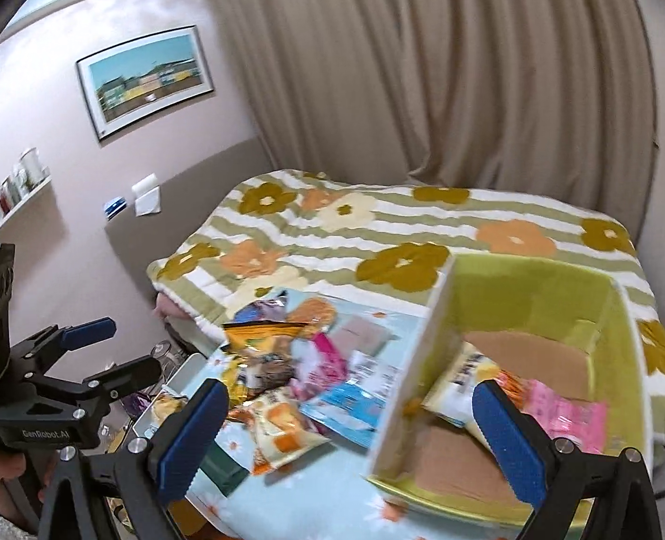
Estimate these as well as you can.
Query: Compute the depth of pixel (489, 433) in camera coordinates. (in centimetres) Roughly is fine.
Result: 8
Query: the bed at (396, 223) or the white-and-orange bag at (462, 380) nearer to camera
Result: white-and-orange bag
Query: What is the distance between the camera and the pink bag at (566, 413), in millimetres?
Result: 202
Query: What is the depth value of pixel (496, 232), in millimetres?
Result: 886
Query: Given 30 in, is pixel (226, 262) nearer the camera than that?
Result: no
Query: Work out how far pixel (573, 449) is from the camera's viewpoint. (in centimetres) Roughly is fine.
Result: 5
